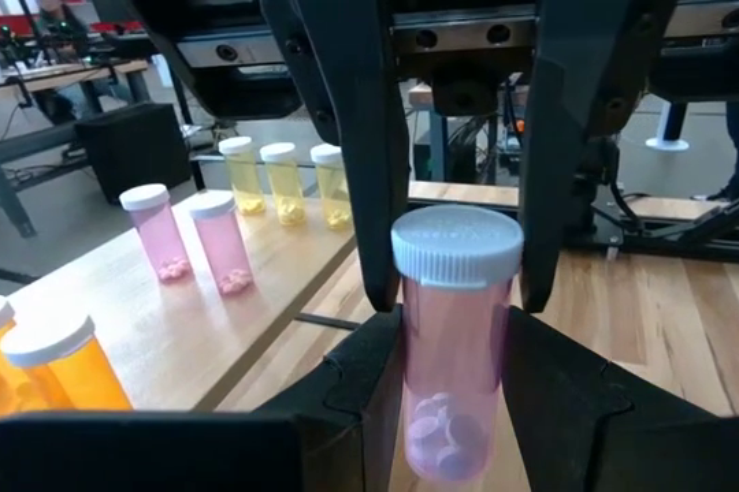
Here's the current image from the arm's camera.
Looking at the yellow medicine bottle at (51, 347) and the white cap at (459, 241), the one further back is the yellow medicine bottle.
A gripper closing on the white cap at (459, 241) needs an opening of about 1.1 in.
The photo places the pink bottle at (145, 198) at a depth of 10.7 in.
